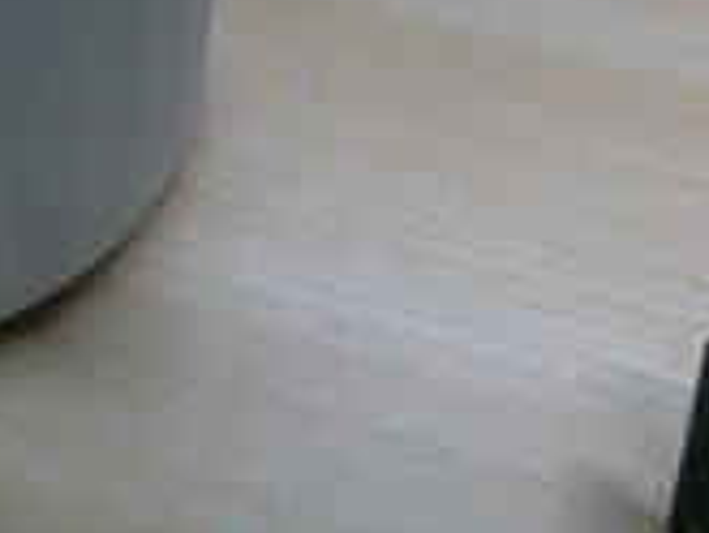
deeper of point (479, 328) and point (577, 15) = point (577, 15)
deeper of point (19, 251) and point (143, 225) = point (143, 225)
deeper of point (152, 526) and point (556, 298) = point (556, 298)
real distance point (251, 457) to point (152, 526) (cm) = 1.3
